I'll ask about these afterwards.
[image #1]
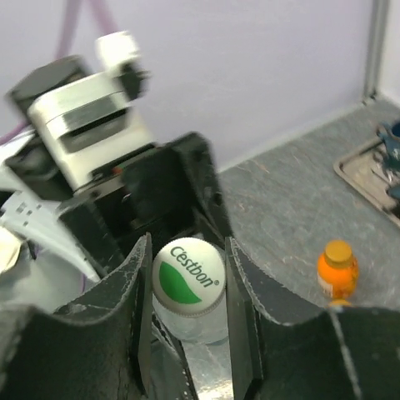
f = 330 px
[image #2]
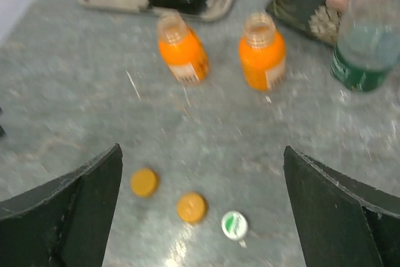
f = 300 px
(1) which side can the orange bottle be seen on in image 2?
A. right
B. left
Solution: A. right
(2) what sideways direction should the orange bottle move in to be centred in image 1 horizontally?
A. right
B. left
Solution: B. left
